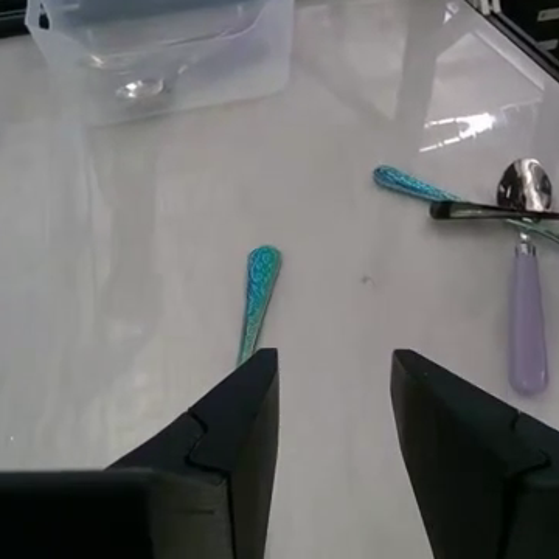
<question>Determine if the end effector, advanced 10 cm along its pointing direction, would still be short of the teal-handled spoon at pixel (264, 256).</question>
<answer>Yes</answer>
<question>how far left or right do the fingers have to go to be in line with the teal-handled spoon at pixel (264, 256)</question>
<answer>I'd say 26 mm to the left.</answer>
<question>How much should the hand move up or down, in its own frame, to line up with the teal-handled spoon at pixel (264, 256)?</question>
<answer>The gripper should go 37 mm down.</answer>
